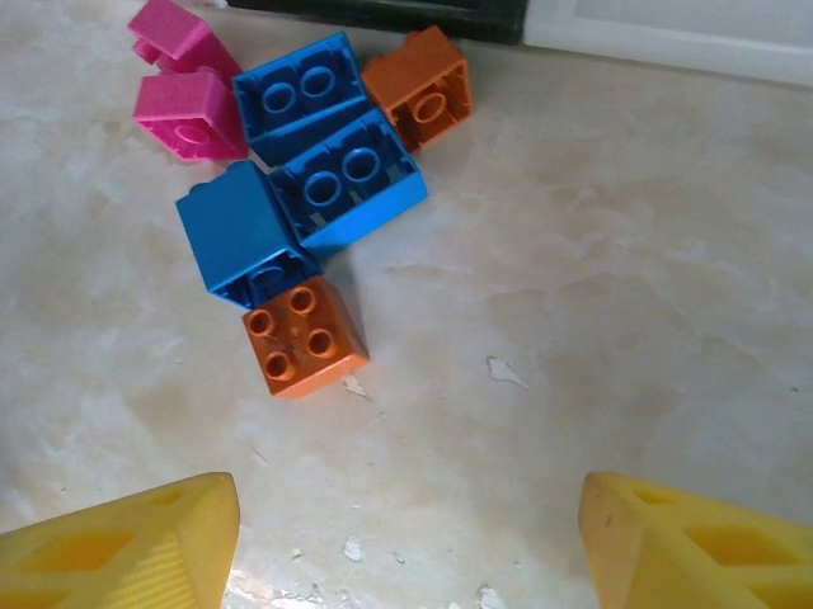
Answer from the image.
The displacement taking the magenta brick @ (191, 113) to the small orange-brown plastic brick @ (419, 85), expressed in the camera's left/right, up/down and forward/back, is 3.3 inches to the right, 0.1 inches up and 0.7 inches back.
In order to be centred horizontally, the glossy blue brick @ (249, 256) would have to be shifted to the right.
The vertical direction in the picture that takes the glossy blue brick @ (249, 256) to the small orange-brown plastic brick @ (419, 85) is up.
